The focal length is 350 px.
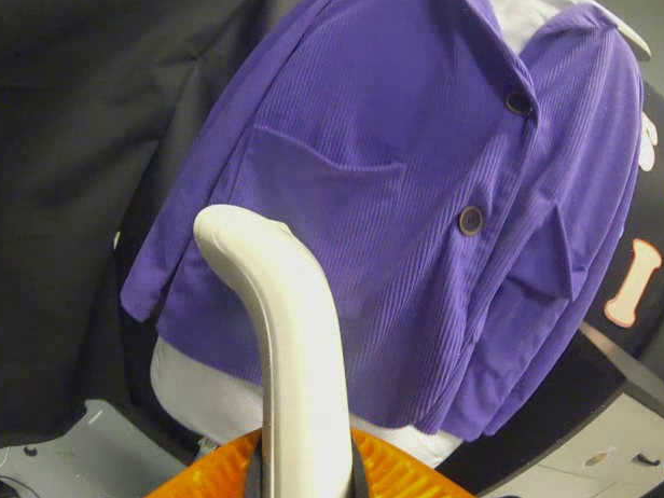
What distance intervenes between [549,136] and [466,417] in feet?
0.90

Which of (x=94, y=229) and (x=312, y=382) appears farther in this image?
(x=94, y=229)

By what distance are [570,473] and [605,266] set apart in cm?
26.8

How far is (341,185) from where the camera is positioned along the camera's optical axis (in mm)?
246

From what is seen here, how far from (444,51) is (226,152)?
7.73 inches

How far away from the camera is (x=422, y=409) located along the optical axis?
0.714 feet

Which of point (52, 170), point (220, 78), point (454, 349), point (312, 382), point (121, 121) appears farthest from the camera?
point (220, 78)

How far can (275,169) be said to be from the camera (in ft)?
0.82

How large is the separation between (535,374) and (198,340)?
0.31m

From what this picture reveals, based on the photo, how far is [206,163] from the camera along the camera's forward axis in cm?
25.9

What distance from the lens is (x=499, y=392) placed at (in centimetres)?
25.6

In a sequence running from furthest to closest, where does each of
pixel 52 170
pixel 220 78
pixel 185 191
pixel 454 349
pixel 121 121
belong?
pixel 220 78 → pixel 121 121 → pixel 52 170 → pixel 185 191 → pixel 454 349

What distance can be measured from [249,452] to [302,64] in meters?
0.28

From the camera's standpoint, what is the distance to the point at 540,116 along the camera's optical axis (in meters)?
0.22

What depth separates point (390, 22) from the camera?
227 millimetres

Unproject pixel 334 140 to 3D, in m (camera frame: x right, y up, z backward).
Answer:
(0.003, 0.090, -0.246)

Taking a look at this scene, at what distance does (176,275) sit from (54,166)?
1.738 feet

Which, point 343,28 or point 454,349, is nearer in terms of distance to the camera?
point 454,349

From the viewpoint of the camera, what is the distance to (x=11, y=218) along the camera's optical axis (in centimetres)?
46.8

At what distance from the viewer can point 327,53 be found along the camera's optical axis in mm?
235

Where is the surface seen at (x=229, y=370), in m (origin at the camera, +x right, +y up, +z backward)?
(-0.081, -0.110, -0.257)

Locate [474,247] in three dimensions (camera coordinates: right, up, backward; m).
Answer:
(0.098, 0.003, -0.228)

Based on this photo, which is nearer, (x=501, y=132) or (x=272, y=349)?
(x=272, y=349)
